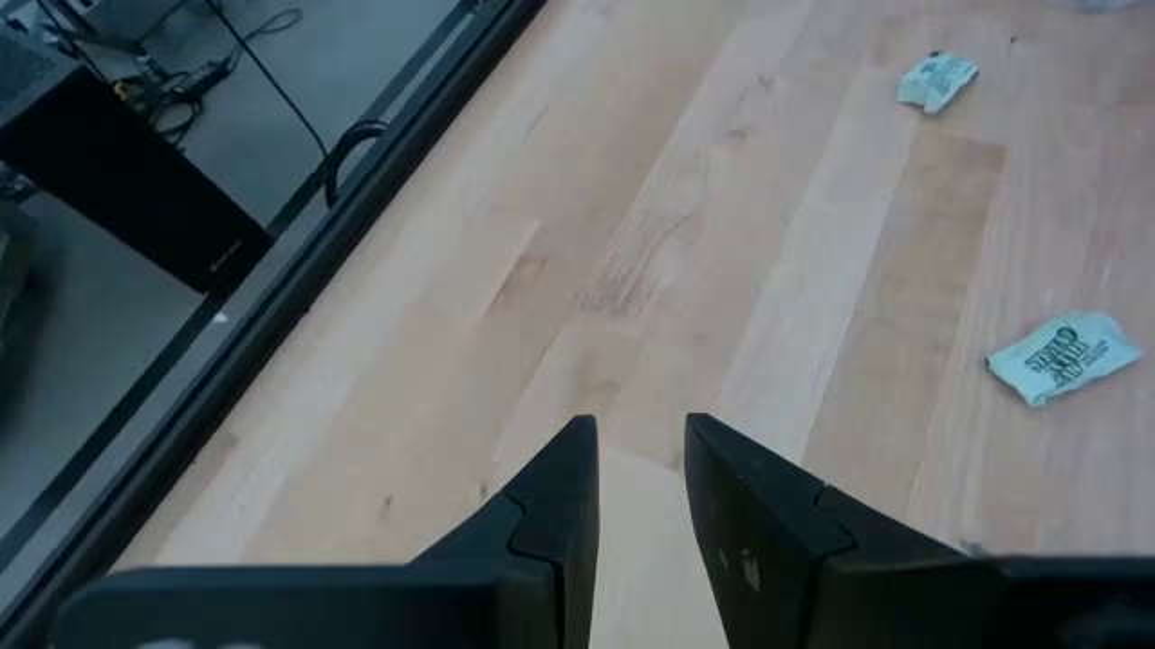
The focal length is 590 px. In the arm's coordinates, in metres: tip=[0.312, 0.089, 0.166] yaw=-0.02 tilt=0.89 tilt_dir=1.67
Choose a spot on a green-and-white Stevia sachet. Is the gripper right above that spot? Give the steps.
Green-and-white Stevia sachet: pixel (1076, 348)
Going straight down, the gripper lands at: (665, 574)
Offset right in the image ~ 0.198 m
Offset up in the image ~ 0.091 m
Image right, in the arm's axes = (cos(yaw), sin(yaw)) = (cos(-0.02), sin(-0.02)) = (1.000, -0.020)
Image up, in the arm's axes = (-sin(yaw), cos(yaw)) = (0.020, 1.000)
Move = offset right * image right + offset up * image up = 0.198 * (1.000, -0.020) + 0.091 * (0.020, 1.000) = (0.200, 0.087) m
Goal = tip + move = (0.312, 0.089) + (0.200, 0.087) = (0.512, 0.176) m
Length of the move = sqrt(0.200**2 + 0.087**2) = 0.218 m
Lined up (within 0.02 m)? 0.218 >= 0.02, so no
